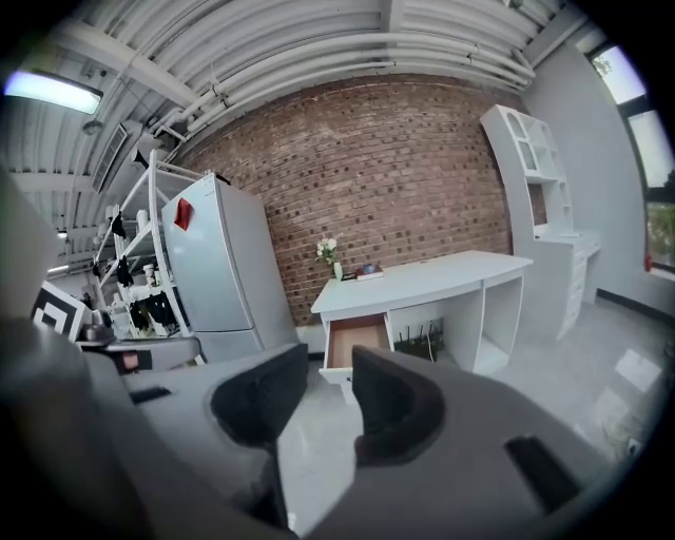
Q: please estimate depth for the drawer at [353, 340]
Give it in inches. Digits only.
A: 31.2
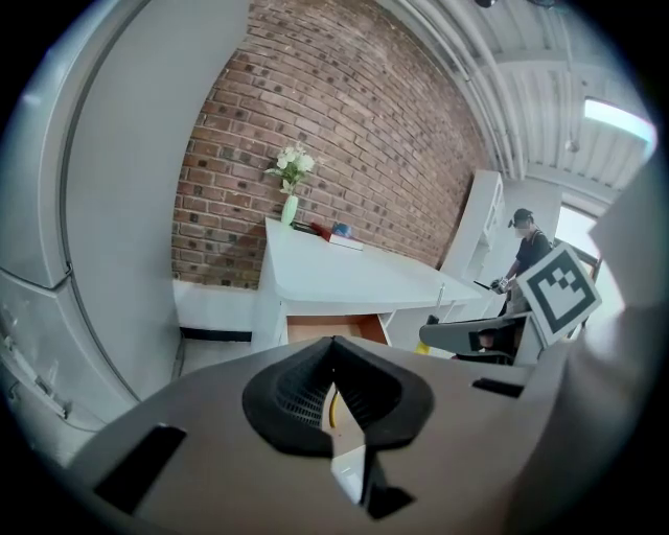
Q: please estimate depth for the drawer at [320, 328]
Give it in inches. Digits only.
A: 17.8
